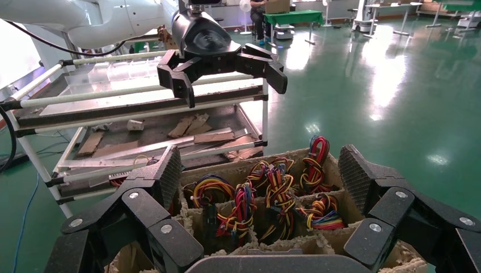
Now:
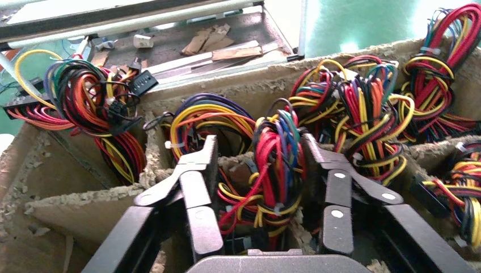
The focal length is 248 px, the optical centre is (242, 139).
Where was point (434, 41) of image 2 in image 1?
[312, 150]
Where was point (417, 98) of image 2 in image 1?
[309, 175]
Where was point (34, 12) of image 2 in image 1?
[59, 108]
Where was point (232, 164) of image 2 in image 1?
[222, 206]
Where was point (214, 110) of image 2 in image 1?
[213, 181]
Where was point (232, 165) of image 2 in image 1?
[222, 207]
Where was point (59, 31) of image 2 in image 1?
[79, 121]
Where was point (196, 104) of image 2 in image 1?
[205, 178]
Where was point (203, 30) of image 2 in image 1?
[186, 118]
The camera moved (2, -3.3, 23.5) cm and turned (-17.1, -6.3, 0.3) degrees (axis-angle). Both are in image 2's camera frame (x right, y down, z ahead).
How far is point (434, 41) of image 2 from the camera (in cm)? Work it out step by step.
Match in image 1: (312, 150)
Lens distortion: small
Without the rotation = (312, 150) rotated by (17.1, 6.3, -0.3) degrees = (345, 73)
Disparity in x = 345 - 434 = -89 px
Pixels from centre = 345 - 242 = 103 px
Depth = (focal length * move right - pixels from centre * move ahead) / disparity = (248 * 2 - 103 * 23.5) / (-89) = (496 - 2420.5) / (-89) = -1924.5 / (-89) = 21.6 cm
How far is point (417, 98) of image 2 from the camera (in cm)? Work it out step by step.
Match in image 1: (309, 175)
Lens distortion: small
Without the rotation = (309, 175) rotated by (17.1, 6.3, -0.3) degrees = (340, 100)
Disparity in x = 340 - 417 = -77 px
Pixels from centre = 340 - 242 = 98 px
Depth = (focal length * move right - pixels from centre * move ahead) / disparity = (248 * 2 - 98 * 23.5) / (-77) = (496 - 2303) / (-77) = -1807 / (-77) = 23.5 cm
